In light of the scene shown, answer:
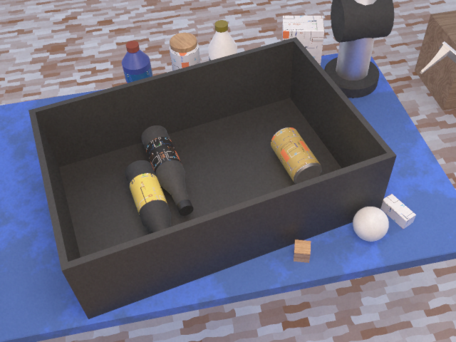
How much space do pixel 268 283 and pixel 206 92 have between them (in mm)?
461

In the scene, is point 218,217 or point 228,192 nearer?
point 218,217

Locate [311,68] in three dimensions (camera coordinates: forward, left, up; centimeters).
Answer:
(111.9, -18.1, 22.1)

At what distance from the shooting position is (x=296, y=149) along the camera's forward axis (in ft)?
3.553

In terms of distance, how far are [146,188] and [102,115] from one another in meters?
0.201

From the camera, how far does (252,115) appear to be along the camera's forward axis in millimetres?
1253

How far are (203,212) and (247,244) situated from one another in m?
0.155

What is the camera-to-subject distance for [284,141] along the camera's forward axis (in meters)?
1.104

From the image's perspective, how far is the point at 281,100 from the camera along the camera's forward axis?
1.283 metres

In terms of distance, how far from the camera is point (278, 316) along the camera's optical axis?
5.594ft

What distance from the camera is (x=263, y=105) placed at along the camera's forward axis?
4.171ft

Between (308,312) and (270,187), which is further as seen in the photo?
(308,312)

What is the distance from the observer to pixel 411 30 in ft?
8.940

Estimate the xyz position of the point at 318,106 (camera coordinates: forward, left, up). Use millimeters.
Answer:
(1147, -200, 143)

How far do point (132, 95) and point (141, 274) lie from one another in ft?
1.329

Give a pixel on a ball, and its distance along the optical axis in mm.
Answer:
(370,224), 962 mm

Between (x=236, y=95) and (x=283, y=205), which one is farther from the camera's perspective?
(x=236, y=95)

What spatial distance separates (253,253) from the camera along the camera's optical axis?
0.978m

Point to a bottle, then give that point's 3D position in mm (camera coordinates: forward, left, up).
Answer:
[148,196], at (1023, 157, -50)
